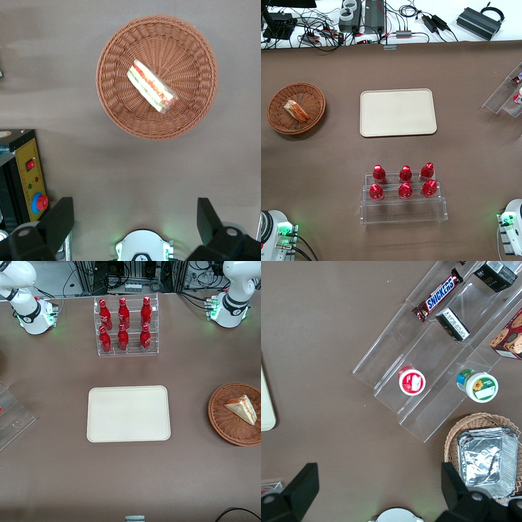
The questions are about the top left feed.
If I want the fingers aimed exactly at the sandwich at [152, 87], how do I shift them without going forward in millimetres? Approximately 14 millimetres to the right and 101 millimetres up.
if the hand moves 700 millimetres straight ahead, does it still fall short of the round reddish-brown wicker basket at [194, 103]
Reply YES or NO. NO.
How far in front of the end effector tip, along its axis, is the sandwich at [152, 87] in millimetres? Around 330 millimetres forward.
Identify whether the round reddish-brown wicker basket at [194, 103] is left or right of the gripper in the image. Hmm, right.
